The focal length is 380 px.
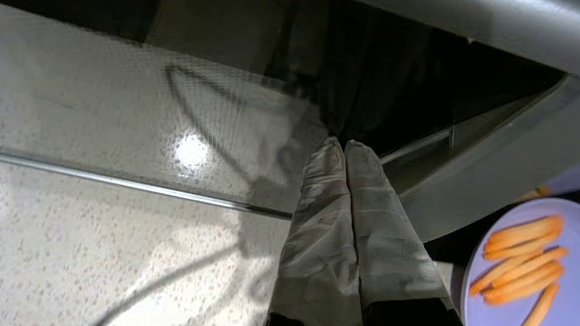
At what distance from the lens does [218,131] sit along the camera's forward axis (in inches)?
12.74

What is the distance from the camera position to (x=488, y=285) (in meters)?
0.327

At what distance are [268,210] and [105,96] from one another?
0.156 metres

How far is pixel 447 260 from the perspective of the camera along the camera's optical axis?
13.50 inches

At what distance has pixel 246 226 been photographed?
32.3 cm

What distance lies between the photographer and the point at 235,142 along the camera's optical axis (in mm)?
323

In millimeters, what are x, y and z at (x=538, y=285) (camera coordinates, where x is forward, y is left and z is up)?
(338, -231, -114)

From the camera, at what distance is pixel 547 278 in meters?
0.341

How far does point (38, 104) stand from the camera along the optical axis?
0.299 meters

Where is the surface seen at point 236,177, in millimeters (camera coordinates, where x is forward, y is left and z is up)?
(322, 44, -13)

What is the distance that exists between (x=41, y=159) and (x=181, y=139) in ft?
0.345

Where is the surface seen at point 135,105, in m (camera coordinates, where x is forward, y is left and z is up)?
(0.305, 0.121, 0.045)

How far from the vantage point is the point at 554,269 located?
13.62 inches

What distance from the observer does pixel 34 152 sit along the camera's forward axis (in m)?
0.299

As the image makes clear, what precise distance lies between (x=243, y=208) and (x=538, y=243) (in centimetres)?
27.8

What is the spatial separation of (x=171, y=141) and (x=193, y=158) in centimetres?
2.2
